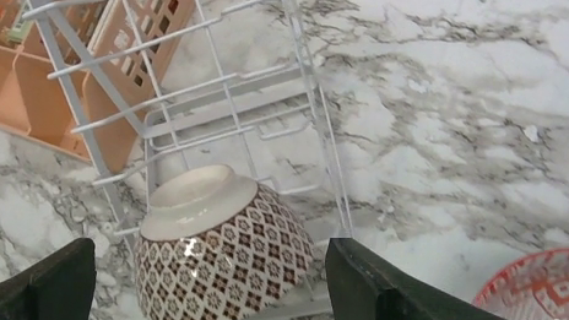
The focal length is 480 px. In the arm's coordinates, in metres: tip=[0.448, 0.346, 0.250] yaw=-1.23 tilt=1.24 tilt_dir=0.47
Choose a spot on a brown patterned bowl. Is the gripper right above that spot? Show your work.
Brown patterned bowl: pixel (223, 248)
Spot straight below the gripper: (330, 306)
Error right in the picture ≈ -0.032 m
Error up in the picture ≈ 0.021 m
Picture right, in the arm's axes = (cos(yaw), sin(yaw)) = (cos(-1.23), sin(-1.23)) = (0.334, -0.942)
Picture up, in the arm's axes = (-sin(yaw), cos(yaw)) = (0.942, 0.334)
Move = error right * picture right + error up * picture up = -0.032 * (0.334, -0.942) + 0.021 * (0.942, 0.334) = (0.009, 0.037) m
Goal = tip + move = (0.448, 0.346) + (0.009, 0.037) = (0.457, 0.383) m
Length of the move = sqrt(0.009^2 + 0.037^2) = 0.038 m
Lined up (within 0.02 m)? 0.038 >= 0.02, so no
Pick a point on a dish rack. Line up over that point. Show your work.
Dish rack: pixel (232, 115)
Spot straight below the gripper: (330, 306)
Error right in the picture ≈ -0.069 m
Error up in the picture ≈ 0.162 m
Picture right, in the arm's axes = (cos(yaw), sin(yaw)) = (cos(-1.23), sin(-1.23)) = (0.334, -0.942)
Picture up, in the arm's axes = (-sin(yaw), cos(yaw)) = (0.942, 0.334)
Move = error right * picture right + error up * picture up = -0.069 * (0.334, -0.942) + 0.162 * (0.942, 0.334) = (0.130, 0.119) m
Goal = tip + move = (0.448, 0.346) + (0.130, 0.119) = (0.578, 0.465) m
Length of the move = sqrt(0.130^2 + 0.119^2) = 0.176 m
Lined up already (within 0.02 m)? 0.176 >= 0.02, so no
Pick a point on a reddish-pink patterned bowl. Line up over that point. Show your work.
Reddish-pink patterned bowl: pixel (564, 293)
Spot straight below the gripper: (330, 306)
Error right in the picture ≈ 0.145 m
Error up in the picture ≈ -0.001 m
Picture right, in the arm's axes = (cos(yaw), sin(yaw)) = (cos(-1.23), sin(-1.23)) = (0.334, -0.942)
Picture up, in the arm's axes = (-sin(yaw), cos(yaw)) = (0.942, 0.334)
Move = error right * picture right + error up * picture up = 0.145 * (0.334, -0.942) + (-0.001) * (0.942, 0.334) = (0.047, -0.137) m
Goal = tip + move = (0.448, 0.346) + (0.047, -0.137) = (0.495, 0.209) m
Length of the move = sqrt(0.047^2 + (-0.137)^2) = 0.145 m
Lined up already (within 0.02 m)? 0.145 >= 0.02, so no
